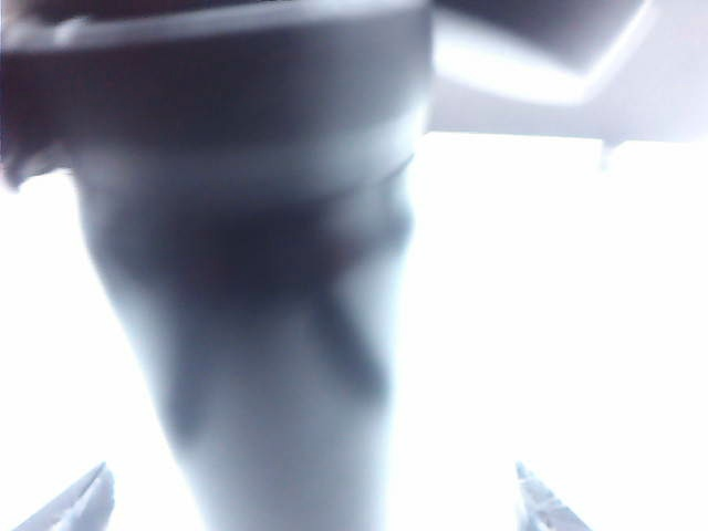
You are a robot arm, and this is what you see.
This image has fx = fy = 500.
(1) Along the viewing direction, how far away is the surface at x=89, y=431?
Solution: 26.1cm
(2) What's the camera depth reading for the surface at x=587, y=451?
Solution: 24.0cm
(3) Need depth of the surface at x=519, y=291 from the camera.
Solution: 35.6cm
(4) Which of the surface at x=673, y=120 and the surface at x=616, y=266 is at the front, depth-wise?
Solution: The surface at x=616, y=266
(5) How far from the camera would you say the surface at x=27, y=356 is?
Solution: 31.4cm
